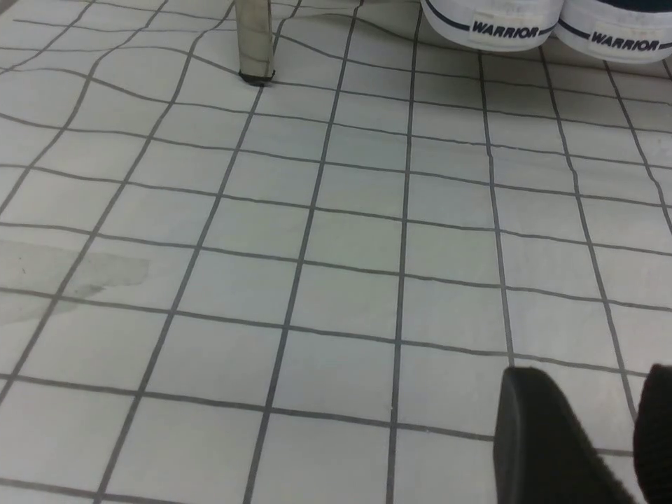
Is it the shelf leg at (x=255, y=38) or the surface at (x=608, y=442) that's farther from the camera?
The shelf leg at (x=255, y=38)

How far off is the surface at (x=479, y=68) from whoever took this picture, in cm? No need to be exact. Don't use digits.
Forty-four centimetres

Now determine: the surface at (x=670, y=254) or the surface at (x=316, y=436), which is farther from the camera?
The surface at (x=670, y=254)

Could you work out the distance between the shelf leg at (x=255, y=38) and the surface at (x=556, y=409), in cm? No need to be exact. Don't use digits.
Thirty-four centimetres

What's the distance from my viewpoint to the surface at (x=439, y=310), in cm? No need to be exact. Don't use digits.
Twenty-eight centimetres

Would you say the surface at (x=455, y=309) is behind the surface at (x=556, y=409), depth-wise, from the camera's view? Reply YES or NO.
YES

